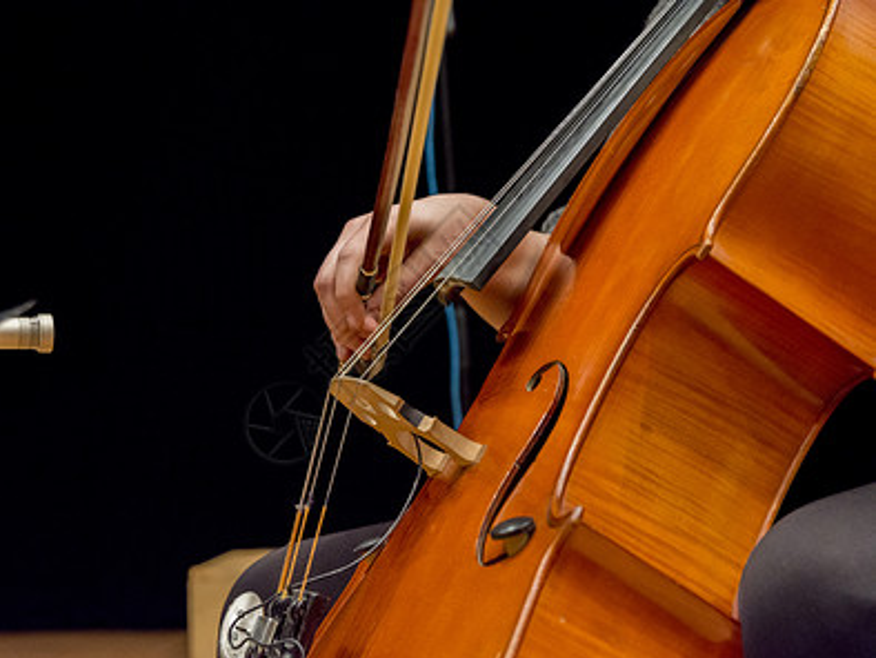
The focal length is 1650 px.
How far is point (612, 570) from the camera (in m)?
0.94
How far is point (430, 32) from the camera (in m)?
0.94
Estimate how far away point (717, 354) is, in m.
1.00
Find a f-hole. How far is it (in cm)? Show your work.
Location: (523, 465)
Opposite edges: (485, 565), (561, 363)
Size in pixels = √((561 − 485)² + (565 − 363)²) = 216 px
True size ≈ 13.0 cm
Depth = focal length × true size / size in pixels = 1650 × 13.0 / 216 = 99.3 cm
